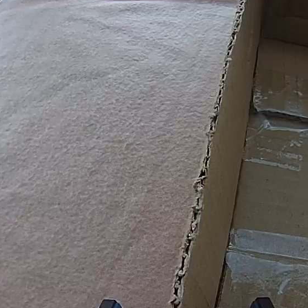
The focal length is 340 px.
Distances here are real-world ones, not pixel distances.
Prompt: How far is pixel (274, 177) to pixel (67, 170)?
Response: Somewhere around 4.1 in.

Prompt: How far is pixel (87, 150) away from pixel (197, 79)?
Response: That's roughly 3.2 in.

Prompt: Find the distance between pixel (67, 170) and the camera.
Response: Approximately 6.8 in.

Prompt: For this image, determine the depth of pixel (197, 79).
Response: Roughly 8.2 in from the viewpoint.

Prompt: Looking at this photo, what's the depth of pixel (87, 150)?
Response: Pixel (87, 150) sits about 7.1 in away.

Prompt: If I'm looking through this camera, how far away is pixel (232, 262)?
Response: It's 5.2 in away.

Prompt: Depth estimate for pixel (299, 70), please.
Response: Roughly 7.9 in.

